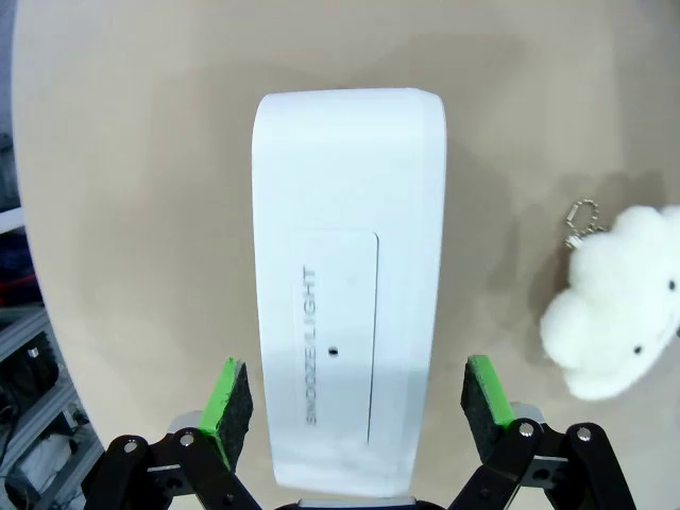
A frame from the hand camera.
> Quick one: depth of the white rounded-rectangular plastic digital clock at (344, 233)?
Roughly 9.1 cm.
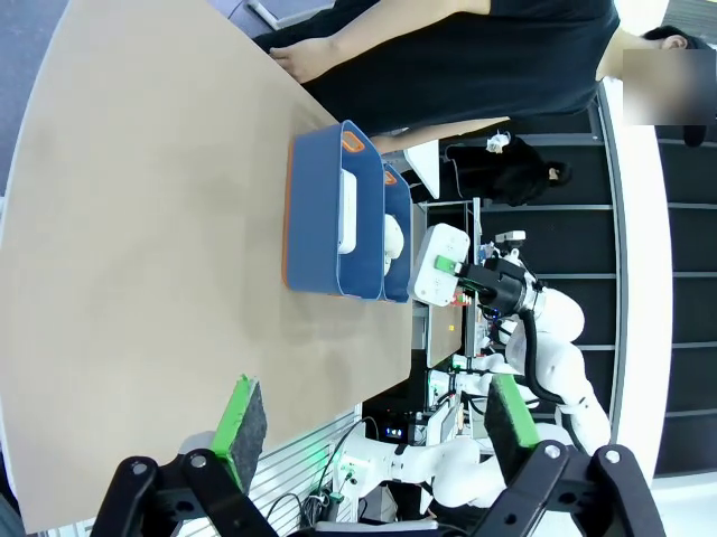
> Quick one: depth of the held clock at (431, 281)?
Roughly 65.7 cm.
